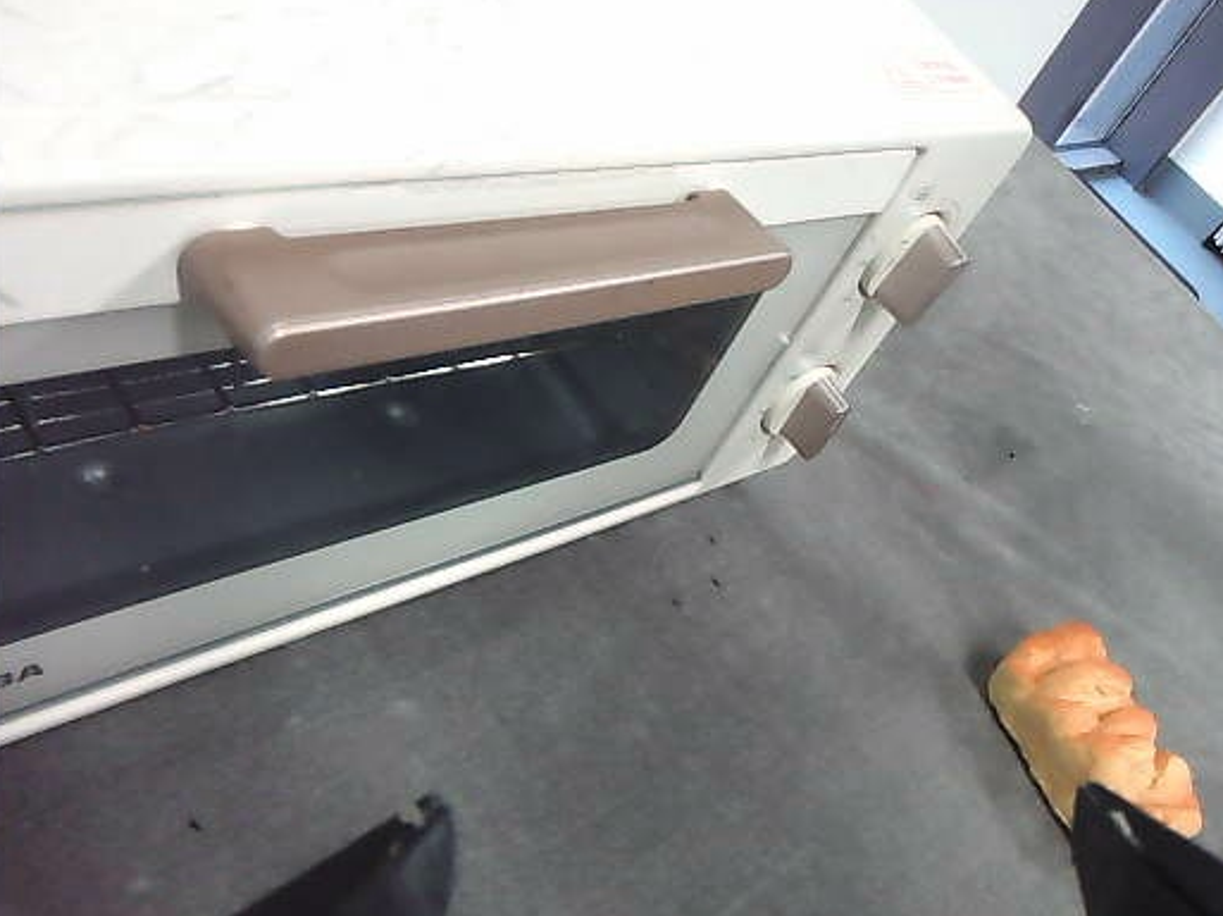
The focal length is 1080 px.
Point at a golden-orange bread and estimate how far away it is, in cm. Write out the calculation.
Pixel: (1095, 731)
Endpoints: (1037, 783), (1150, 711)
Size in the image = √((1150 − 1037)² + (783 − 711)²) = 134 px
Real size ≈ 5.8 cm
Depth = focal length × real size ÷ size in the image = 1080 × 5.8 ÷ 134 = 46.7 cm
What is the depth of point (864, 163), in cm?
31.0
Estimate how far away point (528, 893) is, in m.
0.34
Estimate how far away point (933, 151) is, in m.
0.33
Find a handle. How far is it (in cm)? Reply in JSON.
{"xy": [489, 275], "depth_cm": 21.6}
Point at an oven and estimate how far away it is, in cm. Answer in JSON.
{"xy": [466, 132], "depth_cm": 21.8}
